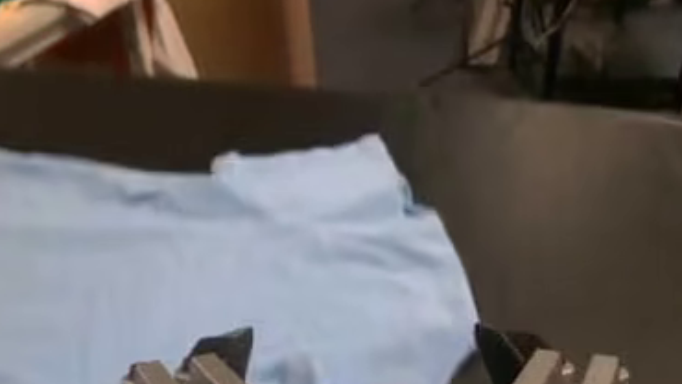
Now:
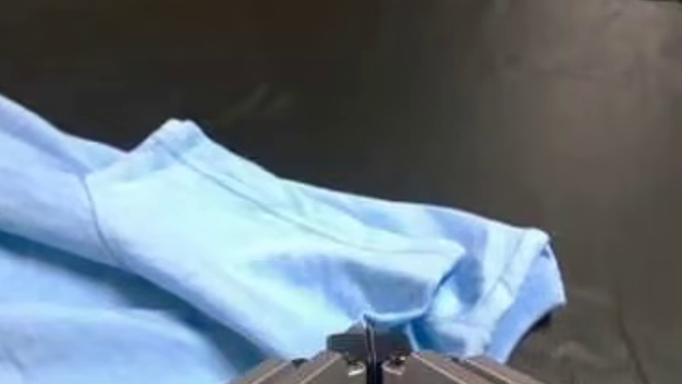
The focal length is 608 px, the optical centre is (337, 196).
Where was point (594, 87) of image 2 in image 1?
[507, 180]
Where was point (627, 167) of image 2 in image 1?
[534, 238]
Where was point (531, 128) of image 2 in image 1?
[464, 217]
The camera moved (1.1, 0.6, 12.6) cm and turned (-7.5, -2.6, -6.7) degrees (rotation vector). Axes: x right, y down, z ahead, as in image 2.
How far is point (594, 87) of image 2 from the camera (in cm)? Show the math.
Same point in image 1: (507, 180)
Lens distortion: small
Without the rotation = (507, 180) rotated by (7.5, 2.6, 6.7) degrees = (544, 121)
Shift in x = 544 - 594 = -50 px
Pixels from centre = 544 - 337 = 207 px
Depth = (focal length × move right - pixels from centre × move ahead) / shift = (608 × 1.1 - 207 × 12.6) / (-50) = (668.8 - 2608.2) / (-50) = -1939.4 / (-50) = 38.8 cm
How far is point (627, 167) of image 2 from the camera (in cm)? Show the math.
Same point in image 1: (534, 238)
Lens distortion: small
Without the rotation = (534, 238) rotated by (7.5, 2.6, 6.7) degrees = (563, 183)
Shift in x = 563 - 627 = -64 px
Pixels from centre = 563 - 337 = 226 px
Depth = (focal length × move right - pixels from centre × move ahead) / shift = (608 × 1.1 - 226 × 12.6) / (-64) = (668.8 - 2847.6) / (-64) = -2178.8 / (-64) = 34.0 cm
